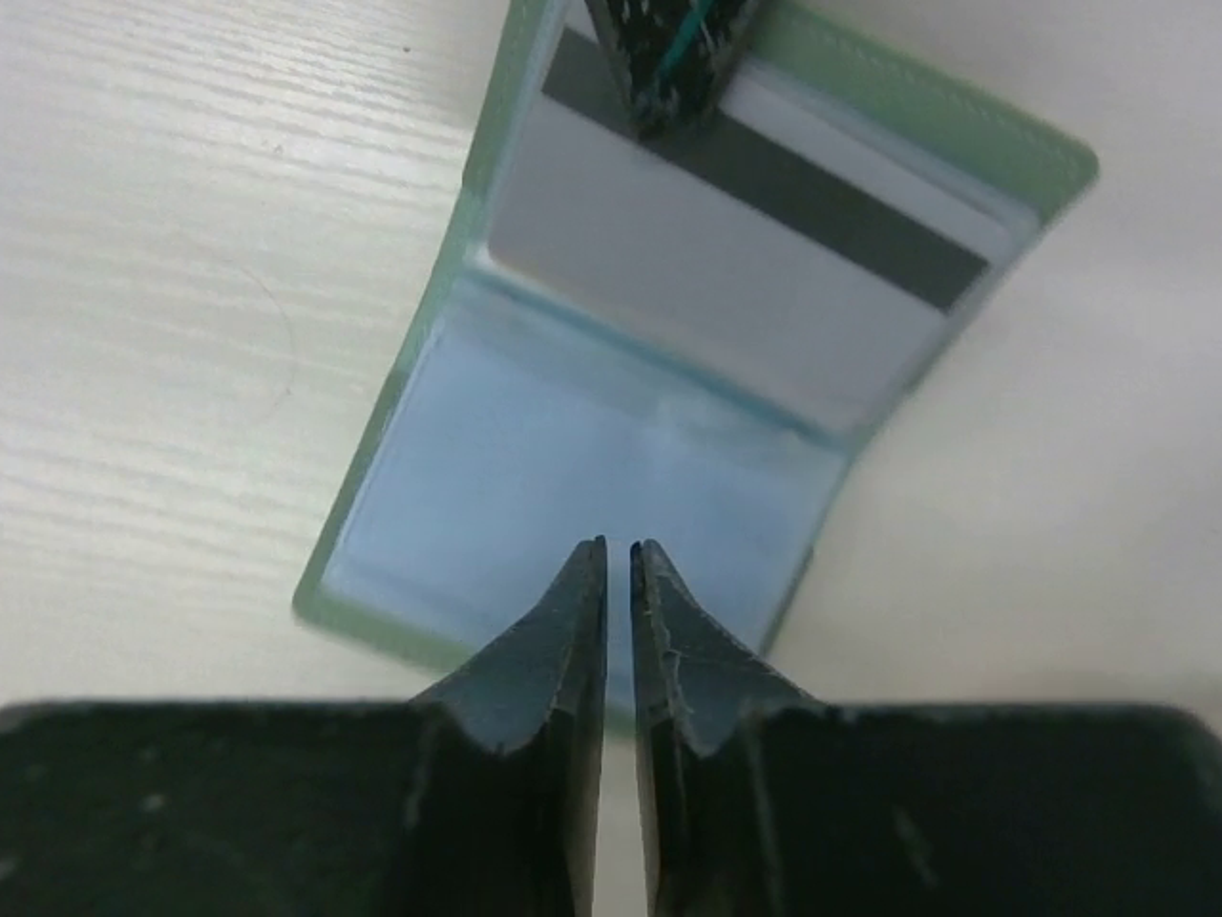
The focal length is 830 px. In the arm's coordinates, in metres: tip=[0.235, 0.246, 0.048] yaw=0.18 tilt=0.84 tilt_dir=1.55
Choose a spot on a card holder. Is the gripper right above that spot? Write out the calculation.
Card holder: pixel (705, 287)
Where the gripper would land: (587, 529)
Offset right in the picture ≈ 0.019 m
Offset up in the picture ≈ 0.050 m
Picture right, in the arm's axes = (cos(yaw), sin(yaw)) = (cos(0.18), sin(0.18)) = (0.984, 0.179)
Picture up, in the arm's axes = (-sin(yaw), cos(yaw)) = (-0.179, 0.984)
Move = offset right × picture right + offset up × picture up = 0.019 × (0.984, 0.179) + 0.050 × (-0.179, 0.984) = (0.010, 0.053) m
Goal = tip + move = (0.235, 0.246) + (0.010, 0.053) = (0.245, 0.299) m
Distance to move = √(0.010² + 0.053²) = 0.054 m
Lined up (within 0.02 m)? 0.054 ≥ 0.02, so no
